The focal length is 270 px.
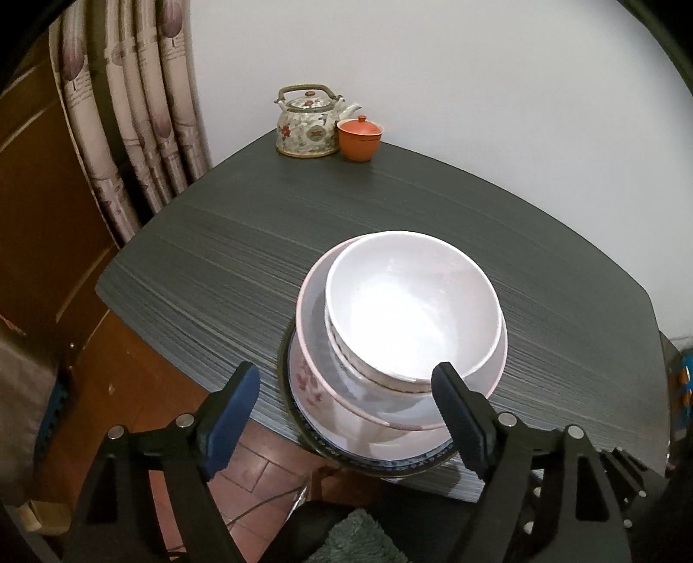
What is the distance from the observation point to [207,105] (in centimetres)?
64.4

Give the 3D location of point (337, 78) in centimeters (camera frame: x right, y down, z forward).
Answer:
(-1.8, -49.4, 47.5)

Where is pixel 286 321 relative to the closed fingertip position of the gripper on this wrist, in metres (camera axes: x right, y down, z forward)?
(-0.054, -0.008, 0.112)

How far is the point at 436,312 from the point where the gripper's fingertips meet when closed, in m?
0.077

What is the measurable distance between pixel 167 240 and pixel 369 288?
284mm

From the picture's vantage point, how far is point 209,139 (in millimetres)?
748

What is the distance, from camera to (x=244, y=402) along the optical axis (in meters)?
0.091

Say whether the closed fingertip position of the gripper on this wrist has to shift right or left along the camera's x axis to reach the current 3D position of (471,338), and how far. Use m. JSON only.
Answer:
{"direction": "right", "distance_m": 0.079}

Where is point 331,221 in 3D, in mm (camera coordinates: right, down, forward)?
(-18, -93, 345)

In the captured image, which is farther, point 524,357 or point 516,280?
point 516,280

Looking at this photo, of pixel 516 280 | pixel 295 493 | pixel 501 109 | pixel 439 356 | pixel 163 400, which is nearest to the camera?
pixel 439 356

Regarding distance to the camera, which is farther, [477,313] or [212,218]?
[212,218]

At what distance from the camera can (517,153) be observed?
42.8 cm

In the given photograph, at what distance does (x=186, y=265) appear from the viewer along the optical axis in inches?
10.59

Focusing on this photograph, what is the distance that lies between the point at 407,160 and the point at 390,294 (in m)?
0.461

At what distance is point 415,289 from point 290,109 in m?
0.449

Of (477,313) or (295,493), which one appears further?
(295,493)

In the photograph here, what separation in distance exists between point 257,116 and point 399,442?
32.32 inches

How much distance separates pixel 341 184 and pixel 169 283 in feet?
0.986

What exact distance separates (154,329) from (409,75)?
62.2 centimetres

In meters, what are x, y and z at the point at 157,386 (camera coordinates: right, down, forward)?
(-0.637, 0.323, 0.710)

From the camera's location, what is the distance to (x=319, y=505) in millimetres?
249

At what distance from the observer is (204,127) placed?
2.344 feet

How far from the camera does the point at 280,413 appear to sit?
7.84 inches

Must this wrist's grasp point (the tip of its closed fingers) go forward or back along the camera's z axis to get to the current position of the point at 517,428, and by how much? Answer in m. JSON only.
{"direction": "back", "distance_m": 0.068}

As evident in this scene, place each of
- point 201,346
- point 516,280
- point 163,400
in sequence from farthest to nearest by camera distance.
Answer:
1. point 163,400
2. point 516,280
3. point 201,346

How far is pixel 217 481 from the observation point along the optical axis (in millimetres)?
574
